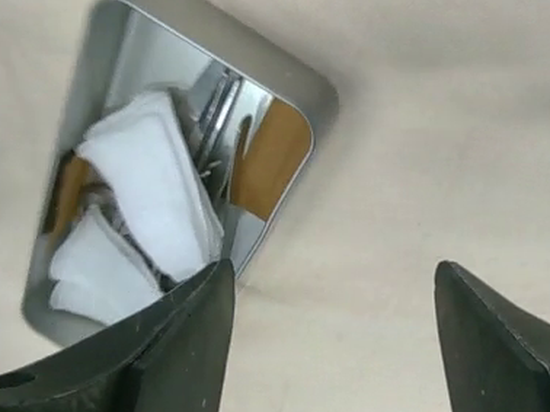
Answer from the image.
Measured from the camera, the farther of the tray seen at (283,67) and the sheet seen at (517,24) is the tray.
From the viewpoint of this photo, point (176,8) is 8 inches away.
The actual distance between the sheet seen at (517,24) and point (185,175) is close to 5 inches.
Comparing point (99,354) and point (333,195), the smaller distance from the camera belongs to point (99,354).
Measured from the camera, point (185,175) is 9 inches away.
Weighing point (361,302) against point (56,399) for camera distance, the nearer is point (56,399).
